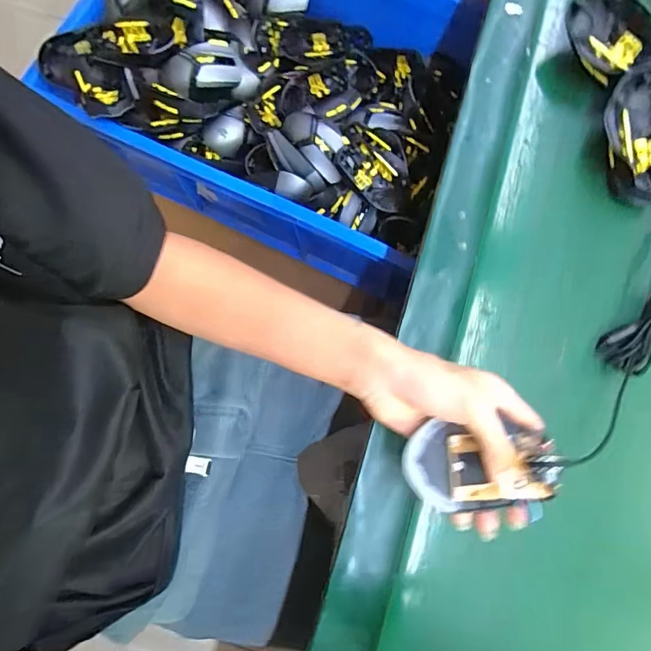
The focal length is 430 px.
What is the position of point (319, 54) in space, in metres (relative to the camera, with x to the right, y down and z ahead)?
(-0.008, -0.462, 0.754)

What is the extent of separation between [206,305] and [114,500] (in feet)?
0.58

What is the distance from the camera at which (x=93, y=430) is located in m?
0.33

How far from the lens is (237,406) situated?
0.42m

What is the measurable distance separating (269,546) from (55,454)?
0.27 m

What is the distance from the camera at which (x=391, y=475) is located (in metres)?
0.36

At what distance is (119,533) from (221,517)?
0.11 m

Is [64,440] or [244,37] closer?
[64,440]

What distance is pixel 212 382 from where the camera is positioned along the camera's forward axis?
43.1 cm

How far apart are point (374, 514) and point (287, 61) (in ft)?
2.39

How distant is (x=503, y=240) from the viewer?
40.3 centimetres

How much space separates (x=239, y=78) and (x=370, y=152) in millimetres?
231

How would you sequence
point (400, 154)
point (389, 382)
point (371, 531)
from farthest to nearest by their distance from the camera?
point (400, 154)
point (371, 531)
point (389, 382)

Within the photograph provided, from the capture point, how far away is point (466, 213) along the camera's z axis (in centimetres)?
40.9

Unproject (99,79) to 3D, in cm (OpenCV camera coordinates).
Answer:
(-33.0, -36.0, 66.6)

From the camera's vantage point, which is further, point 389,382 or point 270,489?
point 270,489

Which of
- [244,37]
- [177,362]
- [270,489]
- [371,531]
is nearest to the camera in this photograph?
[371,531]

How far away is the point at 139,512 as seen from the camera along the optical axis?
0.37m

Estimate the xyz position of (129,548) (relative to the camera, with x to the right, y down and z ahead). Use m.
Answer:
(-0.164, 0.188, 0.367)

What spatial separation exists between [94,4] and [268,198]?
391 millimetres

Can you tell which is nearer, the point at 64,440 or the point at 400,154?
the point at 64,440

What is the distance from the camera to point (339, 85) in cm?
71.0

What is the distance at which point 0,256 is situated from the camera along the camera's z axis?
23.2cm
